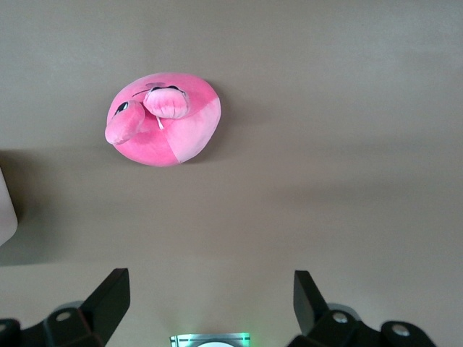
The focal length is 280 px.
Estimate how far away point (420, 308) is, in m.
0.657
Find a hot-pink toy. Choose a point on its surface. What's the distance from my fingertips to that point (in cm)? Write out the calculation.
Where the fingertips would meet: at (214, 276), depth ≈ 16.4 cm
Hot-pink toy: at (164, 116), depth ≈ 34.3 cm
Forward = object depth − fingertip depth = 34.3 − 16.4 = 17.9 cm
Right of the fingertips ≈ -7.3 cm
Down from the fingertips ≈ -13.2 cm
Total distance = √(forward² + right² + down²) = √(17.9² + (-7.3)² + (-13.2)²) = 23.4 cm
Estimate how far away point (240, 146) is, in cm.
53.9
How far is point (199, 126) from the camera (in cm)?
41.3
